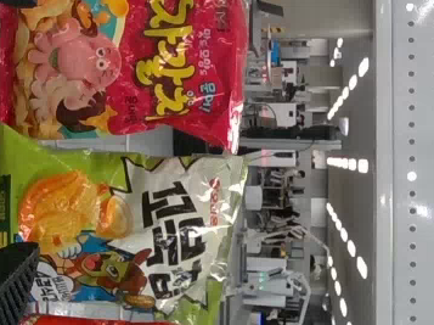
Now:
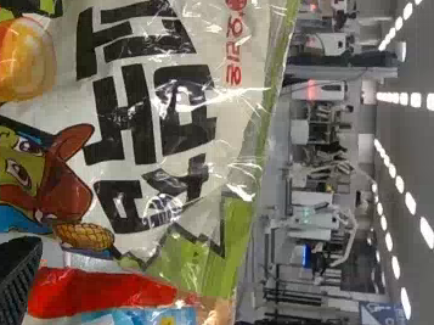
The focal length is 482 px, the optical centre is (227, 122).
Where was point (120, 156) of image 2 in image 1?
[162, 262]
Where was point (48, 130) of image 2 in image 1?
[132, 252]
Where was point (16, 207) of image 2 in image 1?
[102, 287]
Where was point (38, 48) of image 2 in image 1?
[121, 210]
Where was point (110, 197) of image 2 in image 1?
[155, 281]
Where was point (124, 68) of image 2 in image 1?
[165, 221]
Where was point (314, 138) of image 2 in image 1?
[268, 203]
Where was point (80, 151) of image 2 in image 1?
[145, 260]
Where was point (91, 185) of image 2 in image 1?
[147, 276]
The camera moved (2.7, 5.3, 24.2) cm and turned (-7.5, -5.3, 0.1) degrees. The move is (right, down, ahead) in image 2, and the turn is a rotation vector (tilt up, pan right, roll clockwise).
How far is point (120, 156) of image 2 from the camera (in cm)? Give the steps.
In image 1: (162, 262)
Lens distortion: small
Corrected for the turn = (162, 262) rotated by (7.5, 5.3, -0.1) degrees = (208, 195)
Disparity in x = 208 - 120 = 88 px
Pixels from centre = 208 - 227 = -19 px
Depth = (focal length × move right - pixels from centre × move ahead) / disparity = (482 × 2.7 - (-19) × 24.2) / 88 = (1301.4 - (-459.8)) / 88 = 1761.2 / 88 = 20.0 cm
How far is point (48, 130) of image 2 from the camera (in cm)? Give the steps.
In image 1: (132, 252)
Lens distortion: small
Corrected for the turn = (132, 252) rotated by (7.5, 5.3, -0.1) degrees = (180, 185)
Disparity in x = 180 - 48 = 132 px
Pixels from centre = 180 - 227 = -47 px
Depth = (focal length × move right - pixels from centre × move ahead) / disparity = (482 × 2.7 - (-47) × 24.2) / 132 = (1301.4 - (-1137.4)) / 132 = 2438.8 / 132 = 18.5 cm
